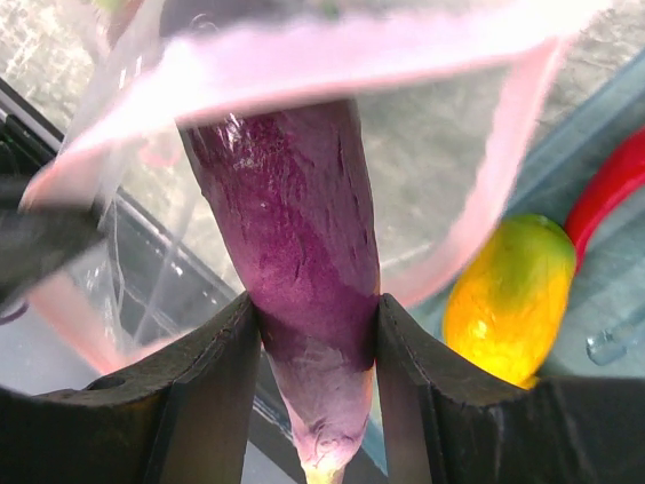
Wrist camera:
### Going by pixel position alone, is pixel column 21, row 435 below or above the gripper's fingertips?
below

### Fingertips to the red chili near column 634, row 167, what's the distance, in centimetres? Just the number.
18.3

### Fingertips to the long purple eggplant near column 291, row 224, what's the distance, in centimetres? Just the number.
4.8

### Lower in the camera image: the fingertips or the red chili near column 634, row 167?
the fingertips

